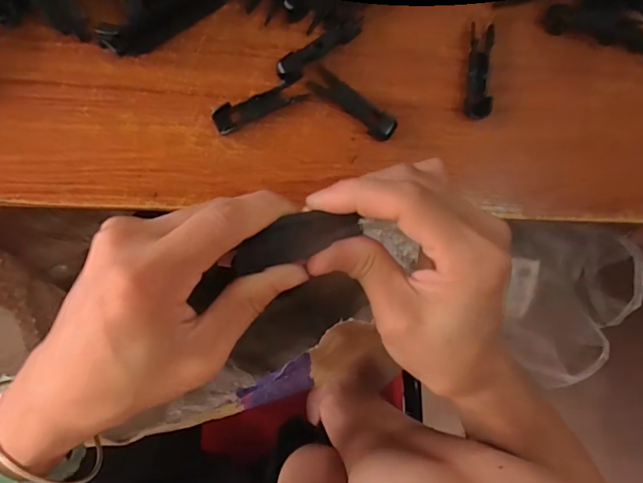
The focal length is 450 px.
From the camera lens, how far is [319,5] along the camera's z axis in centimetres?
25.3

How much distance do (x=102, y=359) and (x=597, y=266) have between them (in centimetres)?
77.9

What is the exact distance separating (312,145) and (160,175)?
0.286ft

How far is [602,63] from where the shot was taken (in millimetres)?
290

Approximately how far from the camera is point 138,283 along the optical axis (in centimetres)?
14.8

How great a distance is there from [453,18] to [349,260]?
18.1 centimetres

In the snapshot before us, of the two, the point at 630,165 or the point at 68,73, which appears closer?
the point at 68,73

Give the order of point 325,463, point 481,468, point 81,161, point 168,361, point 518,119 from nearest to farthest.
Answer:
point 168,361
point 481,468
point 81,161
point 518,119
point 325,463

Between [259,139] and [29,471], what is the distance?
189 mm

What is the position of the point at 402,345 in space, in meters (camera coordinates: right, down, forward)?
(0.035, 0.045, 0.194)

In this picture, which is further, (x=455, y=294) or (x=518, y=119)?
(x=518, y=119)

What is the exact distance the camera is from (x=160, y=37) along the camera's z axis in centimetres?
24.3

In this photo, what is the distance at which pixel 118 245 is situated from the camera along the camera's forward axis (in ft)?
0.519

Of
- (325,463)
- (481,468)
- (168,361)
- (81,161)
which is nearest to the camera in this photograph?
(168,361)

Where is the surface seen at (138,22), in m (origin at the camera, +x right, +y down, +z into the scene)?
(-0.094, -0.112, 0.231)

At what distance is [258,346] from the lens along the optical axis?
1.523ft

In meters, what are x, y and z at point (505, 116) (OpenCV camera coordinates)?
(0.114, -0.077, 0.279)

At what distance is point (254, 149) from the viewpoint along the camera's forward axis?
0.845 feet

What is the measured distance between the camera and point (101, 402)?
0.167 metres

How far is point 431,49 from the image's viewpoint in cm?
27.1

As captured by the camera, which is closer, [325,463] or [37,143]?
[37,143]

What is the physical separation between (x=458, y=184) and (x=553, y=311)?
61.1 cm

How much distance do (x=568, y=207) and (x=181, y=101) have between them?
24.6 cm
